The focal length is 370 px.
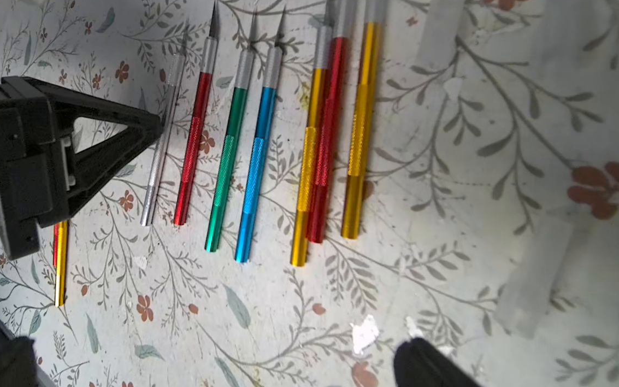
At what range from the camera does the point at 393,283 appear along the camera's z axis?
0.597ft

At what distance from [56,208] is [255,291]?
0.373ft

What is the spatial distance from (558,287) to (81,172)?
217mm

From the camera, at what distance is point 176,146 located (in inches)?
9.25

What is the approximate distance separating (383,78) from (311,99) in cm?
3.4

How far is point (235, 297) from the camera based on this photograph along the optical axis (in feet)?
0.717

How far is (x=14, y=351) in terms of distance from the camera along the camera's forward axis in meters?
0.078

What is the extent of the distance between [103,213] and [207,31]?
160 millimetres

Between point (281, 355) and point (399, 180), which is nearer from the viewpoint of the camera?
point (399, 180)

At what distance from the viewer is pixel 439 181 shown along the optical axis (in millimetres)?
172

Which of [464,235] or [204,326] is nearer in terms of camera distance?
[464,235]

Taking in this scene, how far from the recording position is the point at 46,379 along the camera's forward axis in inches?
12.37

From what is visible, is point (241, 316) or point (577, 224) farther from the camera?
point (241, 316)

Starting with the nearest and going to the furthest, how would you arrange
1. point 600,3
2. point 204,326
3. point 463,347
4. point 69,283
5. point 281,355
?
point 600,3
point 463,347
point 281,355
point 204,326
point 69,283

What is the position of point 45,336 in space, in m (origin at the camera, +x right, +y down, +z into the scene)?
(-0.249, 0.128, 0.315)

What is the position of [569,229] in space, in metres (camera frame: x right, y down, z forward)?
(0.087, 0.010, 0.157)

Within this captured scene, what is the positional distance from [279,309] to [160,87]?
0.158m

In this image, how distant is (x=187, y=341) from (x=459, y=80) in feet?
0.673

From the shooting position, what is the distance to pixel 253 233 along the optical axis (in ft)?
0.687

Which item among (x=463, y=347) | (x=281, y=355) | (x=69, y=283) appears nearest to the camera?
(x=463, y=347)

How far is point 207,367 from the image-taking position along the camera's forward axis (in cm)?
23.0

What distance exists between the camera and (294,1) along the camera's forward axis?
194mm

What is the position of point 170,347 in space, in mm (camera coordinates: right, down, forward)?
(-94, 96, 242)
